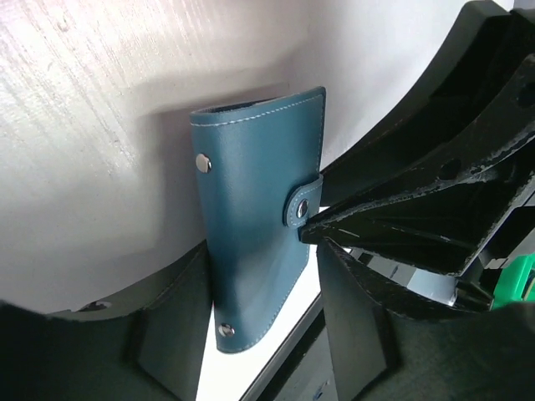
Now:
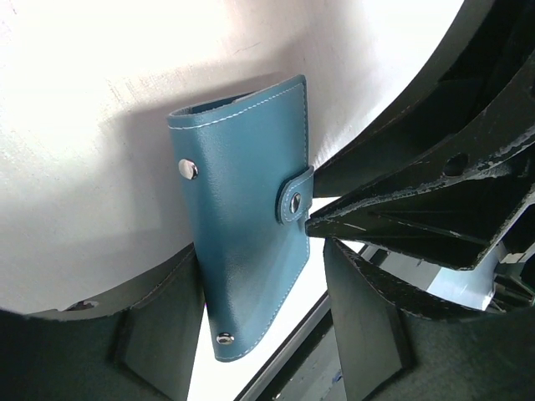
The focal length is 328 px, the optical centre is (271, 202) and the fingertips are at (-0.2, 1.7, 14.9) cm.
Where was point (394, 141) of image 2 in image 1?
[386, 153]
